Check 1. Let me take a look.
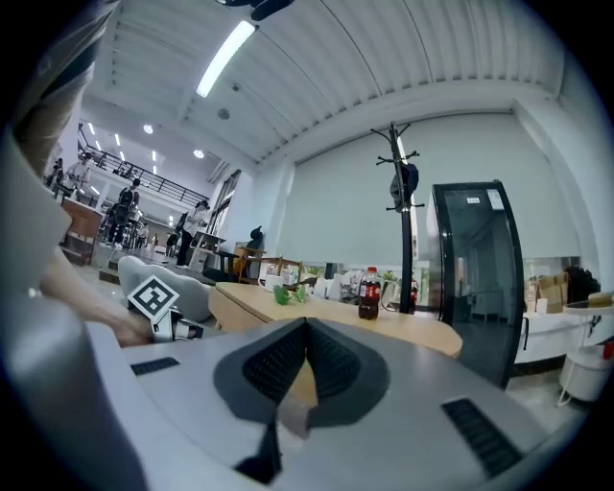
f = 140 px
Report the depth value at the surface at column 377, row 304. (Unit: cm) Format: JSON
{"value_cm": 39.5}
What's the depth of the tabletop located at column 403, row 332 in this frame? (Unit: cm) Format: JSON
{"value_cm": 28.2}
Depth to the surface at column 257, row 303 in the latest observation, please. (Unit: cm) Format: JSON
{"value_cm": 41.9}
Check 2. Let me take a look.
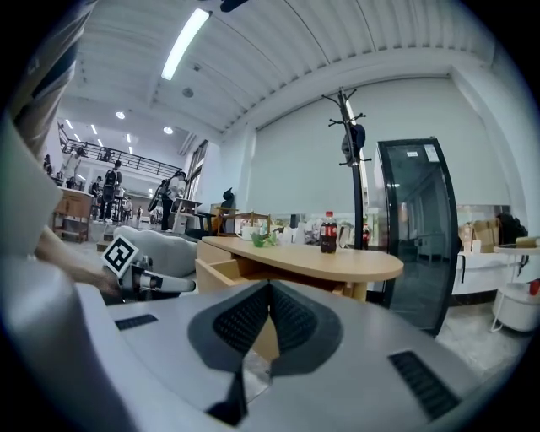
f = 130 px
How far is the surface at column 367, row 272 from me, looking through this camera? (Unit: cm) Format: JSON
{"value_cm": 20.3}
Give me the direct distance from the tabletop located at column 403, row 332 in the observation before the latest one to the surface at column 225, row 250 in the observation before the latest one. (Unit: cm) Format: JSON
{"value_cm": 348.2}
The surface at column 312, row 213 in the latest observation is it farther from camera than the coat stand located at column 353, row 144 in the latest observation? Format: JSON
{"value": true}
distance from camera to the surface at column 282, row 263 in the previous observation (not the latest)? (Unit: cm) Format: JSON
{"value_cm": 118.0}
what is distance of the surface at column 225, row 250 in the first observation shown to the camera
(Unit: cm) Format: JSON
{"value_cm": 301.5}
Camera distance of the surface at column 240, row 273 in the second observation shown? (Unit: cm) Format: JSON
{"value_cm": 42.6}
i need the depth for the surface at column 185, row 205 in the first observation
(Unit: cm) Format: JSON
{"value_cm": 605.8}
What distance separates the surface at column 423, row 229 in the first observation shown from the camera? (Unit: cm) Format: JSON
{"value_cm": 104.2}
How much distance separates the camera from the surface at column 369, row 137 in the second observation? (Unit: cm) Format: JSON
{"value_cm": 106.5}
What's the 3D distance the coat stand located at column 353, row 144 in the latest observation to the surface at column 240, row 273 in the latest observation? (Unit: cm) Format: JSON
{"value_cm": 99.7}
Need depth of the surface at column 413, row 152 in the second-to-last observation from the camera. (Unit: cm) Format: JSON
{"value_cm": 70.7}
